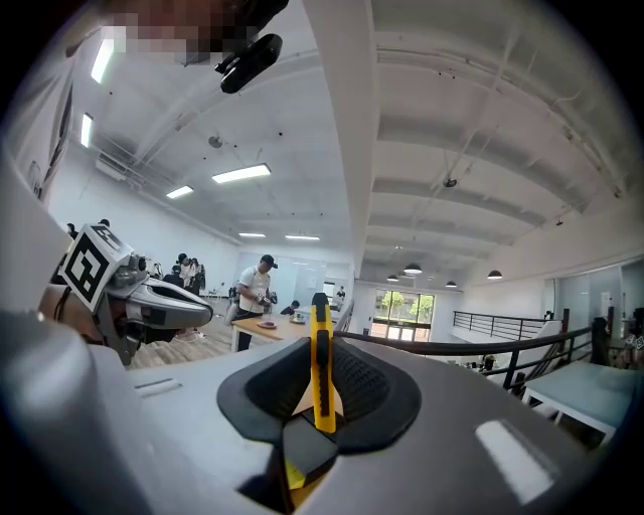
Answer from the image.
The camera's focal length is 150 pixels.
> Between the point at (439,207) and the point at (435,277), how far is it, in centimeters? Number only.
368.8
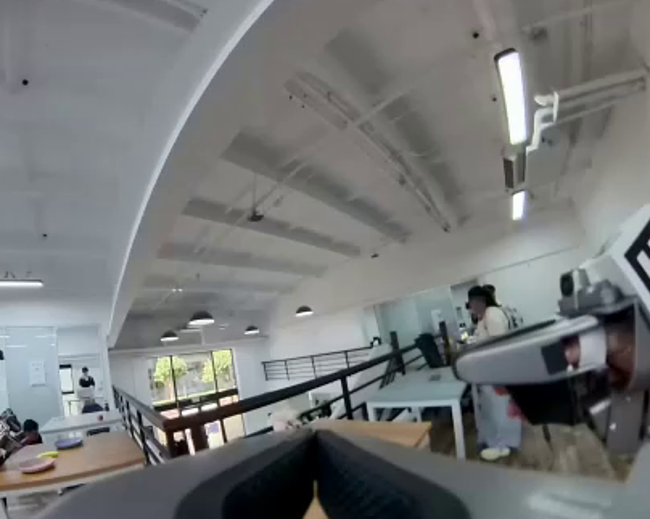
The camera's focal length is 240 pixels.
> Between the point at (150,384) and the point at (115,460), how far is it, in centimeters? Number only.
668.8
